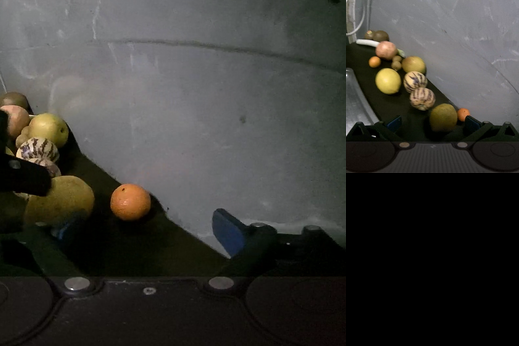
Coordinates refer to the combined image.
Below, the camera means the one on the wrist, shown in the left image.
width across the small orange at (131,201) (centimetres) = 3.4
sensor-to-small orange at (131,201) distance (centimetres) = 19.0
